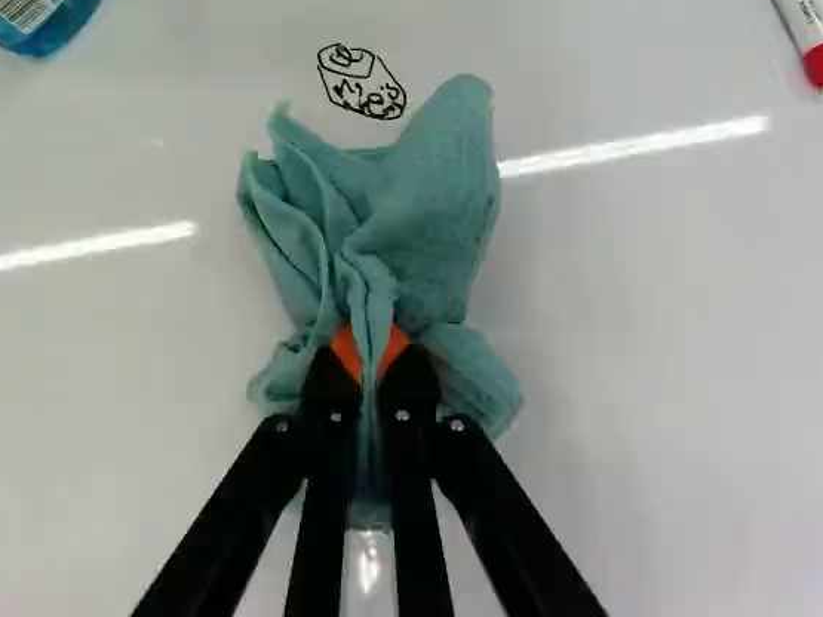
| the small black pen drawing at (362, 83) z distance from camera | 247 mm |
